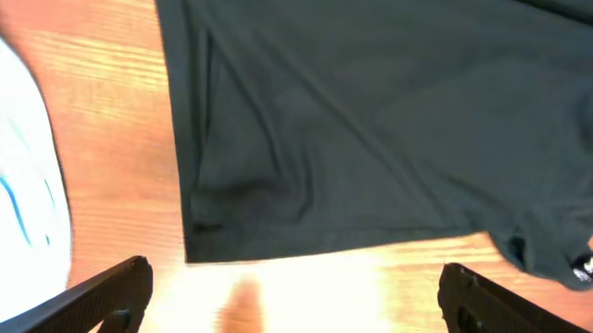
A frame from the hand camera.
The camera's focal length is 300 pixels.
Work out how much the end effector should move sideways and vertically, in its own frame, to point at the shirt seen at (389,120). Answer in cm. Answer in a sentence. The alignment correction needed for the shirt seen at (389,120) in the gripper's frame is 10.7 centimetres right and 3.3 centimetres down.
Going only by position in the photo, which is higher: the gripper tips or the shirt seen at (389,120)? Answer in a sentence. The shirt seen at (389,120) is higher in the photo.
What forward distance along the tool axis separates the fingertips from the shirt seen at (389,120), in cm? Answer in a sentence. In the gripper's forward direction, the gap from the tips to the shirt seen at (389,120) measures 26.8 centimetres.
